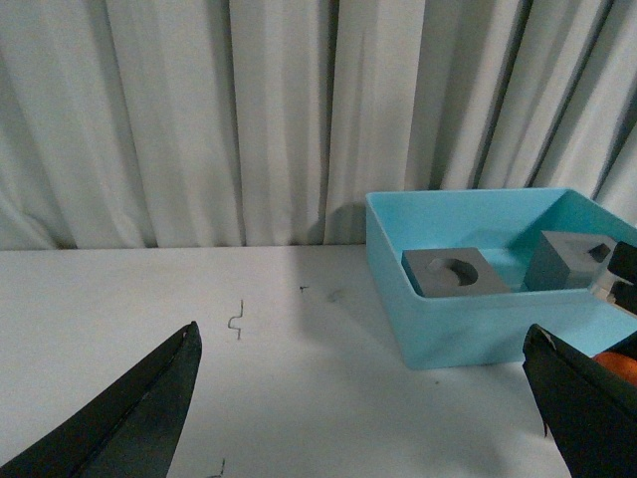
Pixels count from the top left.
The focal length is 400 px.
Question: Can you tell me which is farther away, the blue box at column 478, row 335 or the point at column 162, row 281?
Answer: The point at column 162, row 281.

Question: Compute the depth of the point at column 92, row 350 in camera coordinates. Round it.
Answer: ~44 cm.

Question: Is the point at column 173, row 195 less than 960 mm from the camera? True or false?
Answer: True.

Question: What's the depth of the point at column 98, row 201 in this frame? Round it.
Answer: ~55 cm.

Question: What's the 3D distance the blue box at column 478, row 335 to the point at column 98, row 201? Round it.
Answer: ~51 cm.

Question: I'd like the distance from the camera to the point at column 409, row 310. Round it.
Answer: ~38 cm.

